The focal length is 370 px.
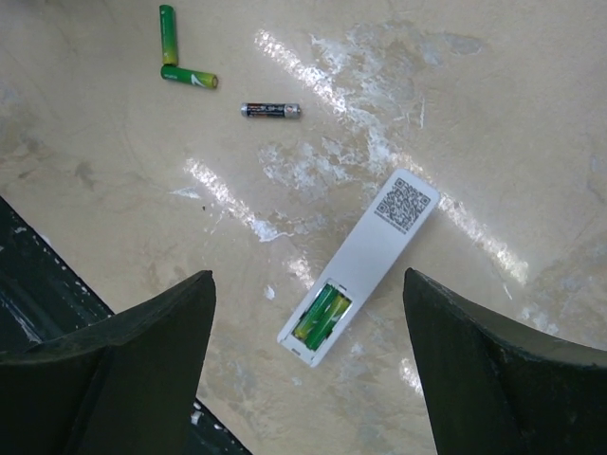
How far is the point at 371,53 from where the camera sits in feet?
0.855

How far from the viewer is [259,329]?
287 mm

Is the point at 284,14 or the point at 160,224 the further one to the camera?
the point at 160,224

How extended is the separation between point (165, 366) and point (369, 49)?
244 mm

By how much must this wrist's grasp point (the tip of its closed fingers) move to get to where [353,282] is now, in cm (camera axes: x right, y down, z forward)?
(3.0, 1.6, 10.3)

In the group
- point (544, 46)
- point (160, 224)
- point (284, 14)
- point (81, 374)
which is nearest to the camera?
point (81, 374)

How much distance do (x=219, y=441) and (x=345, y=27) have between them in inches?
12.92

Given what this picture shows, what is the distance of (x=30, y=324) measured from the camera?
1.038 feet

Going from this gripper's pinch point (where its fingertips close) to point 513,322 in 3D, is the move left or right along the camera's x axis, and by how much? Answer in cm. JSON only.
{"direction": "right", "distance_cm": 5.1}

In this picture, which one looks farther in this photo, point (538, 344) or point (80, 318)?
point (80, 318)

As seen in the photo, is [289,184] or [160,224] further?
[160,224]

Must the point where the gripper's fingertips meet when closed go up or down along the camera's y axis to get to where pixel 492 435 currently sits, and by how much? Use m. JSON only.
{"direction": "down", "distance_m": 0.023}

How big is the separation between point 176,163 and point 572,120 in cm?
28.1

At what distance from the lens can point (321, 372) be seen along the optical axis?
0.920 feet

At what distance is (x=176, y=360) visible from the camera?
0.107m

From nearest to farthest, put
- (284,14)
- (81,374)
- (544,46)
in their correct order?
(81,374) → (544,46) → (284,14)

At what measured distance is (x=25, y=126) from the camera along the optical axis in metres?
0.313

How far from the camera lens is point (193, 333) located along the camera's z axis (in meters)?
0.121

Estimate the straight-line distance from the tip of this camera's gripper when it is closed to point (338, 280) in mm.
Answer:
107

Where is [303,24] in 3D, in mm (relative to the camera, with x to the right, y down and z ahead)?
(-6, -151, 268)

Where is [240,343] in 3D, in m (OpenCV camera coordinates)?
(-0.055, 0.086, 0.291)

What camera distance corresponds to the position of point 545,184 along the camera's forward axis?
0.807ft

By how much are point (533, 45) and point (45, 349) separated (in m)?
0.299

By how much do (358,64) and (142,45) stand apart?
0.171 meters

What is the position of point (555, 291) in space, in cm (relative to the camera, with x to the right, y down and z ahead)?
(16.4, 3.9, 24.9)

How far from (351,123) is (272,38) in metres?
0.087

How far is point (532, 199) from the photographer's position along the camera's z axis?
0.813 feet
